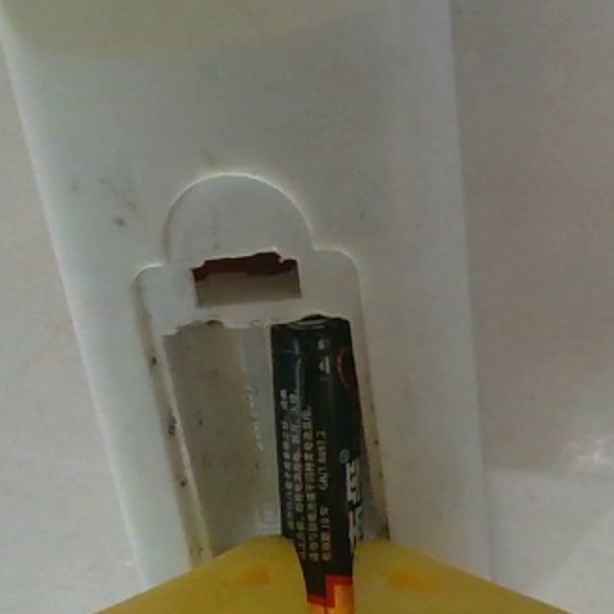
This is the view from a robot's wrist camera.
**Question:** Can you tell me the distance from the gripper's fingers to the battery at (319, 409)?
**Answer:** The fingertips are 2.6 cm from the battery.

